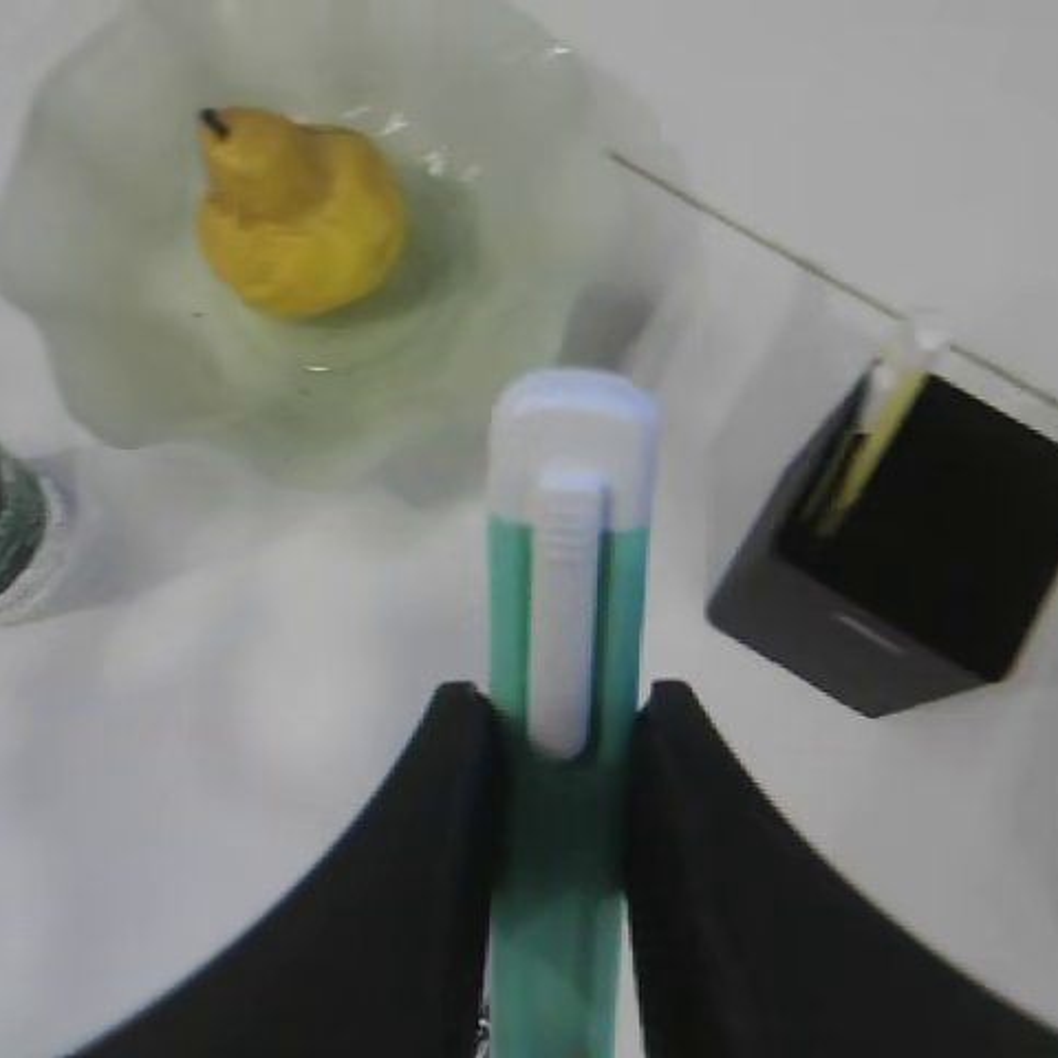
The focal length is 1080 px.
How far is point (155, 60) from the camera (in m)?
0.409
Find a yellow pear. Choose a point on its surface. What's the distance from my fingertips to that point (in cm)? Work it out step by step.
Where the fingertips would meet: at (556, 713), depth ~ 12.1 cm
Yellow pear: at (300, 210), depth ~ 37.1 cm
Ahead = object depth - fingertip depth = 37.1 - 12.1 = 25.0 cm
Right of the fingertips ~ -9.0 cm
Down from the fingertips ~ -12.0 cm
Total distance = sqrt(ahead**2 + right**2 + down**2) = sqrt(25.0**2 + (-9.0)**2 + (-12.0)**2) = 29.2 cm
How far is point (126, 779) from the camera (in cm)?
37.5
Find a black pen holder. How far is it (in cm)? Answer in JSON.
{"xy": [915, 552], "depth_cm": 32.3}
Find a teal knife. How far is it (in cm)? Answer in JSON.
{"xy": [567, 574], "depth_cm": 10.3}
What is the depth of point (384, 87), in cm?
44.3
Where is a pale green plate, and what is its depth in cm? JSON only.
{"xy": [76, 331], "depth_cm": 38.1}
